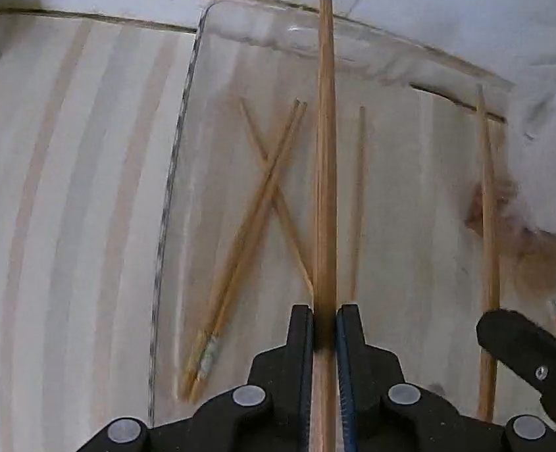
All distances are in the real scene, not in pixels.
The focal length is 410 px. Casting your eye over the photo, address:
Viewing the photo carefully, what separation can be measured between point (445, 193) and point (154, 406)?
0.926ft

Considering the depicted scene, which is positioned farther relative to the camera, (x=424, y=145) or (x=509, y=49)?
(x=424, y=145)

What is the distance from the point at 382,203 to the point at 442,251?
0.066 m

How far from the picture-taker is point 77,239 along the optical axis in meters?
0.256

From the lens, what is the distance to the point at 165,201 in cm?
27.2

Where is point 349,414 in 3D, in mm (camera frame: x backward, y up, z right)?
(-79, -41, 14)

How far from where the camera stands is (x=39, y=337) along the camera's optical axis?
24.1cm

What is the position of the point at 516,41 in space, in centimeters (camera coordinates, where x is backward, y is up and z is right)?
(-24.8, 14.3, 18.2)

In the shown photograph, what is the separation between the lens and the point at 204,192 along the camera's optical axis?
278 millimetres

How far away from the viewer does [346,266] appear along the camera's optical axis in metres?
0.292

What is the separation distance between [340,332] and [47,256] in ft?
0.755

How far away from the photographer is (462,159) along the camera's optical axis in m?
0.326

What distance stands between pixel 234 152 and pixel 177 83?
70mm

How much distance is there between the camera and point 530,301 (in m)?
0.325

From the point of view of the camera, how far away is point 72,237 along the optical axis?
0.256 meters

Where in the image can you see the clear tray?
[191,107]

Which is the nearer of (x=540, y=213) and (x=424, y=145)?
(x=540, y=213)

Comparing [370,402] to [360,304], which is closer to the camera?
[370,402]
